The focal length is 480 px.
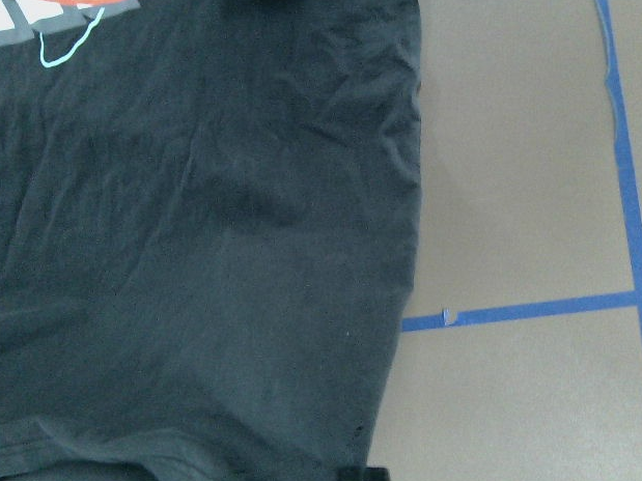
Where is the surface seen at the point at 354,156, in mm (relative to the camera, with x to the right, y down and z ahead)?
(24, -62, 349)

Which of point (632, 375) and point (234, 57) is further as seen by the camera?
point (234, 57)

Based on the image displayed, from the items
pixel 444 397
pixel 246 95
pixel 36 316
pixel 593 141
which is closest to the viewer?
pixel 593 141

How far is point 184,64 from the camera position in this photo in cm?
37.6

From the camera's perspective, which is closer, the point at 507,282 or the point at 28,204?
the point at 507,282

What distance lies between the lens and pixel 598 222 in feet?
1.031

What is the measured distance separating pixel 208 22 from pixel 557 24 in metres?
0.251

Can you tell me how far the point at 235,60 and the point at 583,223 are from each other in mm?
275

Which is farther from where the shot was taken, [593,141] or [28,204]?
[28,204]

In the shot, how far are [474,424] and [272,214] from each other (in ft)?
0.689

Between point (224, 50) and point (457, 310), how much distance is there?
0.262 m

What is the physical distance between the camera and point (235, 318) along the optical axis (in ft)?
1.172

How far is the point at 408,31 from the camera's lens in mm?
336

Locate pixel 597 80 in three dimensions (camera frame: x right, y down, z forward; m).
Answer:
(0.180, -0.104, 0.310)

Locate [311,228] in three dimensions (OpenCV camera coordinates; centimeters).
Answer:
(-0.7, -0.9, 35.9)

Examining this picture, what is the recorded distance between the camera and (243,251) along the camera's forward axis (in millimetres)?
368

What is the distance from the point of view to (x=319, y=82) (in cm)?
35.2

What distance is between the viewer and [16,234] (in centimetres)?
41.6

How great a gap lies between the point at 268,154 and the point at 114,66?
0.151 meters

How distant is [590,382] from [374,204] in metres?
0.187

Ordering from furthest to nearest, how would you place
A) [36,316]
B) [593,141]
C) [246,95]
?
[36,316] → [246,95] → [593,141]

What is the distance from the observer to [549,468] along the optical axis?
0.329 m

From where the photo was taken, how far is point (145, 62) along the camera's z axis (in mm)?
380
